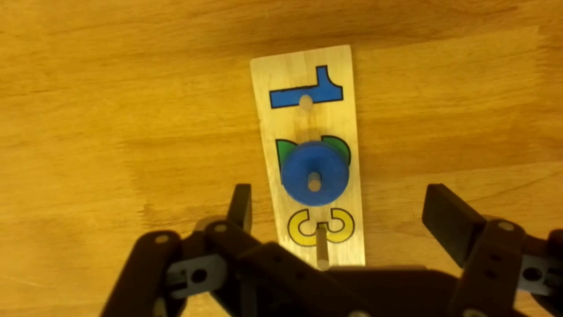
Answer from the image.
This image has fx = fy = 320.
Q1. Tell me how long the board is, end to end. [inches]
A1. 5 inches.

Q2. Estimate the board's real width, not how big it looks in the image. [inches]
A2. 2 inches.

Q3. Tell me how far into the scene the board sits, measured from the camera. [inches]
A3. 7 inches.

